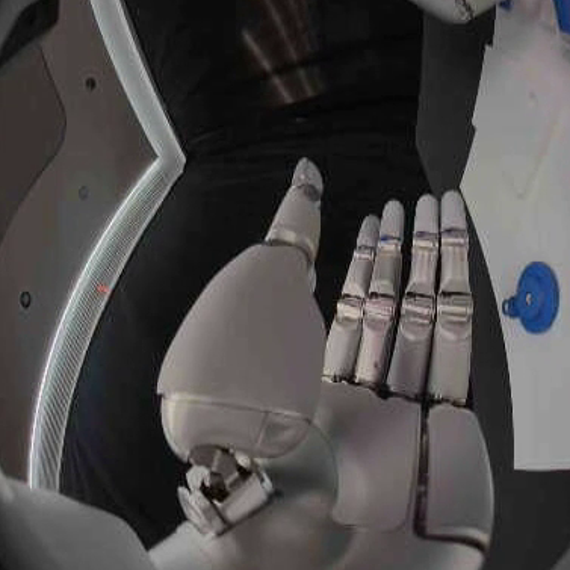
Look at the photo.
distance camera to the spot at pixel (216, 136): 55.4 in
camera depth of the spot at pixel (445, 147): 12.9 in
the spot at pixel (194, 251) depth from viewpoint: 42.6 in
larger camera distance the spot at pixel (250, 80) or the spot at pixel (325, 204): The spot at pixel (250, 80)
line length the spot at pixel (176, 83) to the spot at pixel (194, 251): 44.5 in
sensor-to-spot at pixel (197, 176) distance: 58.1 in
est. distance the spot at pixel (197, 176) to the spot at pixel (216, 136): 11.4 in
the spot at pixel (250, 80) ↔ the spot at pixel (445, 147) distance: 46.5 in
